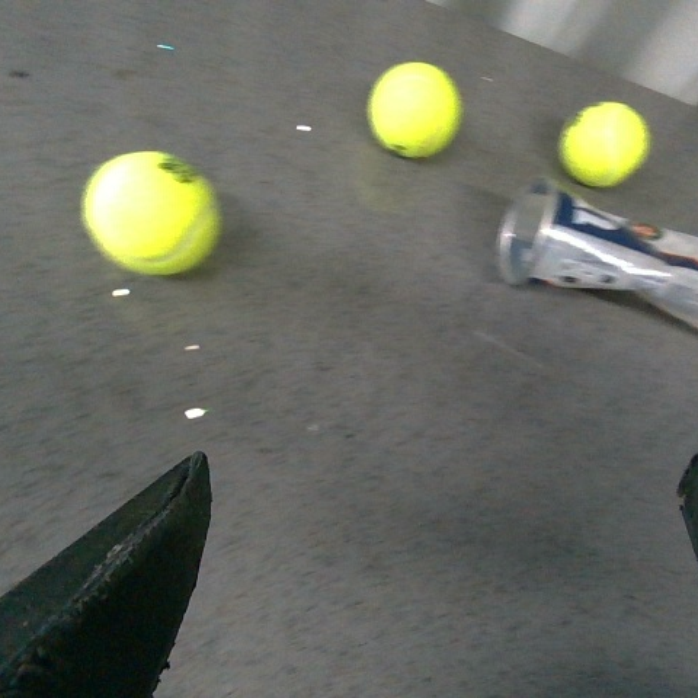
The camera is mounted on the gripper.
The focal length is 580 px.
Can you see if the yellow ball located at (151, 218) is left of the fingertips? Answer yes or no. Yes.
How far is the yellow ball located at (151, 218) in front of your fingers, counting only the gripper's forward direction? Approx. 0.207 metres.
